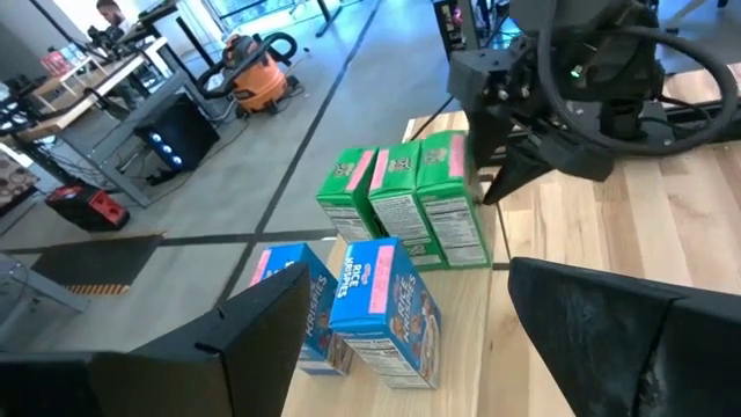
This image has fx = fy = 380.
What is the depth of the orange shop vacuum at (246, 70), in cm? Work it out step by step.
True span ~ 64.3 cm
Endpoints: (246, 36), (248, 113)
Apparent span = sqrt((248 - 246)**2 + (113 - 36)**2) = 77 px
Distance from the camera = focal length * true span / apparent span = 380 * 64.3 / 77 = 317.3 cm
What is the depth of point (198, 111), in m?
3.24
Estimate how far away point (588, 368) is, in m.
0.07
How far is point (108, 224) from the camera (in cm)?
289.5
